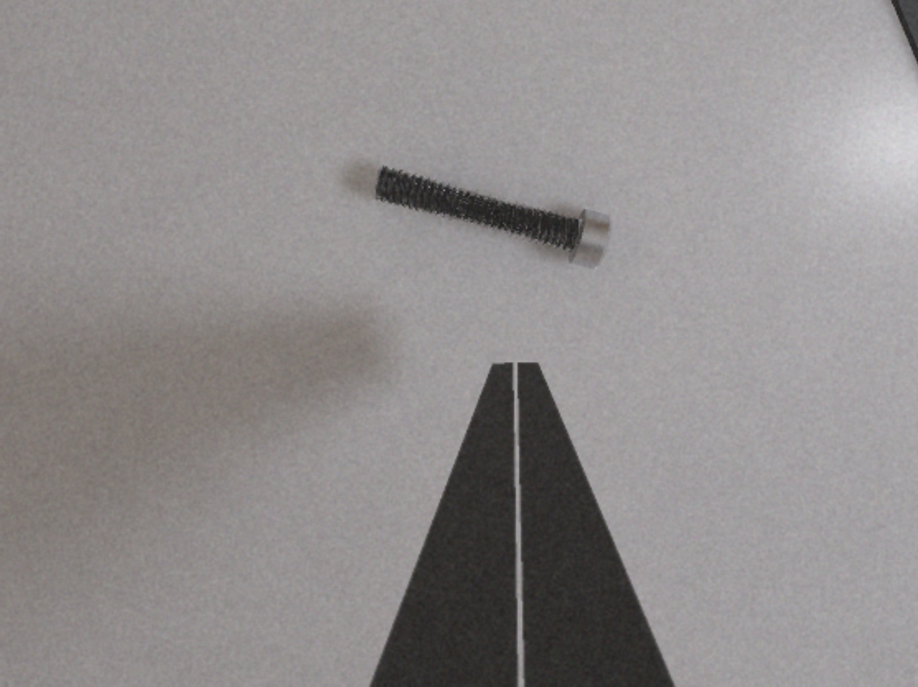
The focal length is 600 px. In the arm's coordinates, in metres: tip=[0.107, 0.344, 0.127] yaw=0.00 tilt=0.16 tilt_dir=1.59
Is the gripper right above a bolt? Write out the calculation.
Bolt: pixel (500, 214)
Going straight down, the gripper lands at: (515, 328)
Gap right in the picture ≈ -0.003 m
Gap up in the picture ≈ 0.029 m
Picture right, in the arm's axes = (cos(yaw), sin(yaw)) = (cos(0.00), sin(0.00)) = (1.000, 0.000)
Picture up, in the arm's axes = (-sin(yaw), cos(yaw)) = (0.000, 1.000)
Move = gap right · picture right + gap up · picture up = -0.003 · (1.000, 0.000) + 0.029 · (0.000, 1.000) = (-0.003, 0.029) m
New position = tip + move = (0.107, 0.344) + (-0.003, 0.029) = (0.104, 0.373) m
Length of the move = √((-0.003)² + 0.029²) = 0.029 m
Lined up (within 0.02 m)? 0.029 ≥ 0.02, so no
